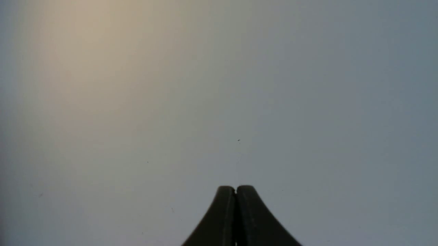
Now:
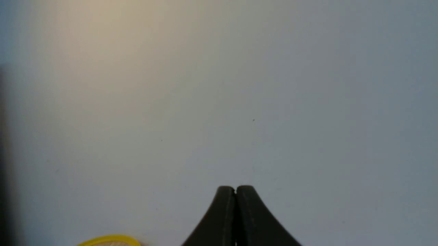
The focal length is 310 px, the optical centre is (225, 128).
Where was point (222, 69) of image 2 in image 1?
[206, 91]
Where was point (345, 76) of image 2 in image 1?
[323, 98]
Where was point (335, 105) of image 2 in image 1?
[315, 125]
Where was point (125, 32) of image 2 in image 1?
[110, 56]
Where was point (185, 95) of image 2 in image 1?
[171, 117]
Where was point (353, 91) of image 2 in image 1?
[332, 111]
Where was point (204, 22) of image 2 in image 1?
[188, 46]
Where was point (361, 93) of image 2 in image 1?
[339, 113]
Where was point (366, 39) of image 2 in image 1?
[342, 62]
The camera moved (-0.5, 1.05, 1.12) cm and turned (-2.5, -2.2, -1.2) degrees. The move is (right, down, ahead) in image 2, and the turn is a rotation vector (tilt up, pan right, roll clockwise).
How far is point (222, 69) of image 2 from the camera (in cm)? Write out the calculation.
In image 1: (206, 91)
Lens distortion: small
With the camera's turn undone = (206, 91) rotated by (2.5, 2.2, 1.2) degrees = (219, 77)
Disparity in y = 77 − 69 = 8 px, too small to triangulate
Estimated depth ≈ 46.3 cm
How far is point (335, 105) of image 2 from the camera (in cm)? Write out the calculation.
In image 1: (315, 125)
Lens distortion: small
With the camera's turn undone = (315, 125) rotated by (2.5, 2.2, 1.2) degrees = (328, 113)
Disparity in y = 113 − 105 = 8 px, too small to triangulate
Estimated depth ≈ 41.5 cm
